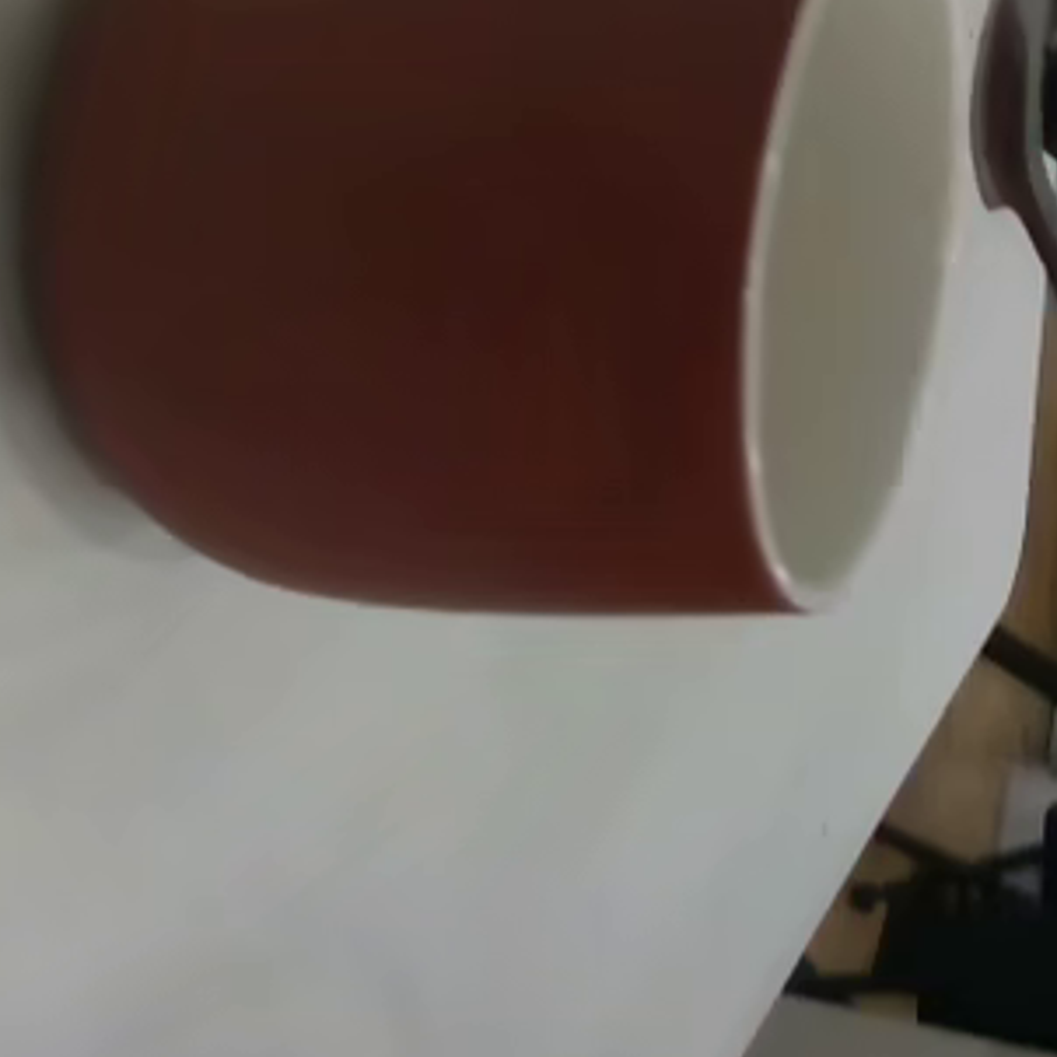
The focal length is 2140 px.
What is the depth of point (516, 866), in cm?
42.0
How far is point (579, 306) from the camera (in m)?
0.212
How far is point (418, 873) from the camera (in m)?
0.379
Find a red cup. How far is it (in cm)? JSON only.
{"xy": [435, 239], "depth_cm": 21.6}
